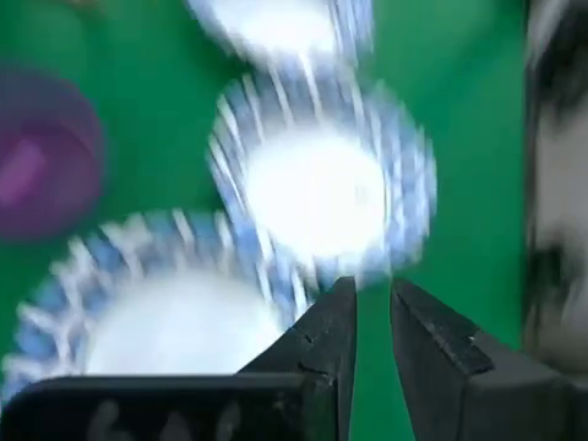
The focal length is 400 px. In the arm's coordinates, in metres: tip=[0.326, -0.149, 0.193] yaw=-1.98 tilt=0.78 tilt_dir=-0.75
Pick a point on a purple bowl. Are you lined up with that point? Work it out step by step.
Purple bowl: at (22, 147)
Going straight down, the gripper lands at: (267, 346)
Error right in the image ≈ -0.183 m
Error up in the image ≈ 0.130 m
Image right, in the arm's axes = (cos(yaw), sin(yaw)) = (cos(-1.98), sin(-1.98)) = (-0.398, -0.917)
Image up, in the arm's axes = (-sin(yaw), cos(yaw)) = (0.917, -0.398)
Move = error right × image right + error up × image up = -0.183 × (-0.398, -0.917) + 0.130 × (0.917, -0.398) = (0.192, 0.116) m
New position = tip + move = (0.326, -0.149) + (0.192, 0.116) = (0.518, -0.033) m
Distance to move = √(0.192² + 0.116²) = 0.224 m
Lined up (within 0.02 m)? 0.224 ≥ 0.02, so no
